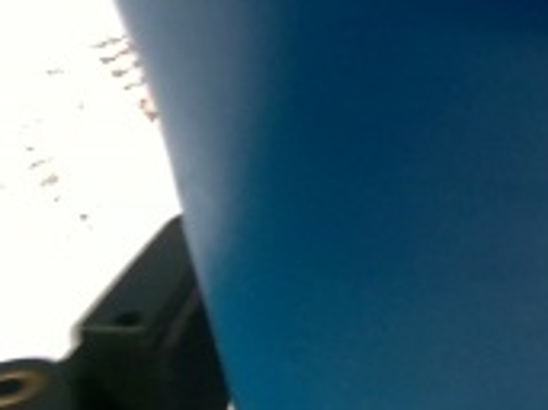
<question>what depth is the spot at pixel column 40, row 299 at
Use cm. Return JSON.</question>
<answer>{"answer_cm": 20.8}</answer>
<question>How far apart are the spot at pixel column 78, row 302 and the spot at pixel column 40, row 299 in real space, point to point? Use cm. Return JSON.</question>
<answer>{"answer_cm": 1.1}</answer>
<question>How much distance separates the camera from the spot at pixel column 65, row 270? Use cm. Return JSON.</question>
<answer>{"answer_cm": 21.4}</answer>
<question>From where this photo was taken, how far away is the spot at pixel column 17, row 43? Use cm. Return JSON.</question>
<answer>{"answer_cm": 30.6}</answer>
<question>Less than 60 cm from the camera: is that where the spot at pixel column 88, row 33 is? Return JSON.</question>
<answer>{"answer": true}</answer>
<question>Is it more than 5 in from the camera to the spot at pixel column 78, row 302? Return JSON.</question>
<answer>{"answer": true}</answer>
